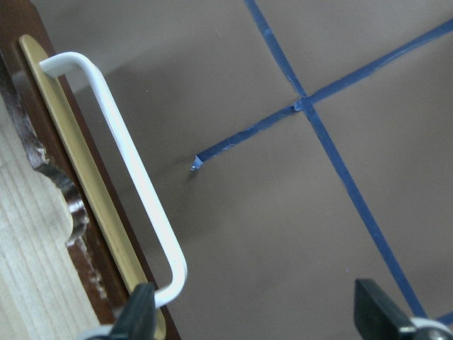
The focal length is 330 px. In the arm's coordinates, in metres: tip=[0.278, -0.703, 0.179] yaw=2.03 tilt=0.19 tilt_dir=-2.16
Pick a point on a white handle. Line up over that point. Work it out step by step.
White handle: pixel (60, 64)
Going straight down, the gripper lands at: (257, 238)
Gap right in the image ≈ -0.114 m
Gap up in the image ≈ 0.126 m
Image right, in the arm's axes = (cos(yaw), sin(yaw)) = (cos(2.03), sin(2.03)) = (-0.443, 0.896)
Image up, in the arm's axes = (-sin(yaw), cos(yaw)) = (-0.896, -0.443)
Move = gap right × image right + gap up × image up = -0.114 × (-0.443, 0.896) + 0.126 × (-0.896, -0.443) = (-0.062, -0.158) m
New position = tip + move = (0.278, -0.703) + (-0.062, -0.158) = (0.216, -0.861) m
Distance to move = √((-0.062)² + (-0.158)²) = 0.170 m
Lined up before the move (within 0.02 m)? 0.170 ≥ 0.02, so no
